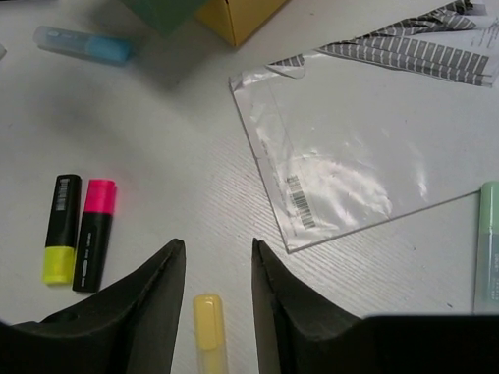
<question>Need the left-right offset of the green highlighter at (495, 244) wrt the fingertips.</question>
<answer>right: 21.4cm</answer>
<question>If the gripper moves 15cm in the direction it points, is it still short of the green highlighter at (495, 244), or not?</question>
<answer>nope</answer>
